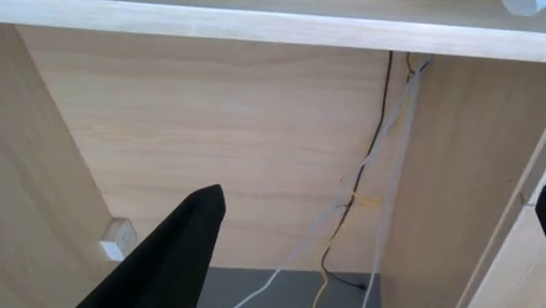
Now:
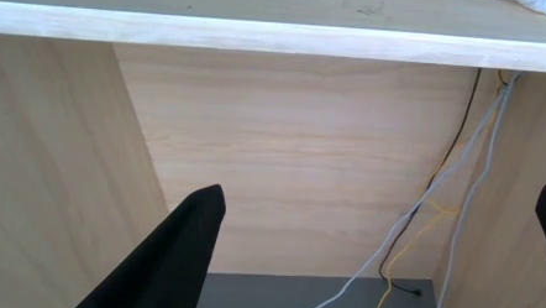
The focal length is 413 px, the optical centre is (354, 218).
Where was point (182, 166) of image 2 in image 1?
[110, 155]
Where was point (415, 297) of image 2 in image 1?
[359, 291]
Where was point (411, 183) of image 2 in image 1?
[341, 175]
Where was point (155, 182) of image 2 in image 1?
[83, 171]
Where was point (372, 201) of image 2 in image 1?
[305, 193]
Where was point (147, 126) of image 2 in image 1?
[69, 115]
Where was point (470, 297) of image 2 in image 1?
[396, 291]
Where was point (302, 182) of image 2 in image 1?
[231, 173]
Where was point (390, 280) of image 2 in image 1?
[337, 274]
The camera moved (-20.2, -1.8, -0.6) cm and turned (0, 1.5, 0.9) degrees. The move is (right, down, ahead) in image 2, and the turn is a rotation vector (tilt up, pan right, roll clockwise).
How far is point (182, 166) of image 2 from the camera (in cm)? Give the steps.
Match in image 1: (110, 155)
Lens distortion: small
Without the rotation = (110, 155) rotated by (0, -1.5, -0.9) degrees = (94, 158)
Shift in x = 94 - 182 = -88 px
Pixels from centre = 94 - 354 = -260 px
Depth = (focal length * move right - pixels from centre * move ahead) / shift = (413 * (-20.2) - (-260) * (-0.6)) / (-88) = (-8342.6 - 156) / (-88) = -8498.6 / (-88) = 96.6 cm
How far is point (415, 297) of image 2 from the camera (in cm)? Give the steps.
Match in image 1: (359, 291)
Lens distortion: small
Without the rotation = (359, 291) rotated by (0, -1.5, -0.9) degrees = (349, 291)
Shift in x = 349 - 415 = -66 px
Pixels from centre = 349 - 354 = -5 px
Depth = (focal length * move right - pixels from centre * move ahead) / shift = (413 * (-20.2) - (-5) * (-0.6)) / (-66) = (-8342.6 - 3) / (-66) = -8345.6 / (-66) = 126.4 cm
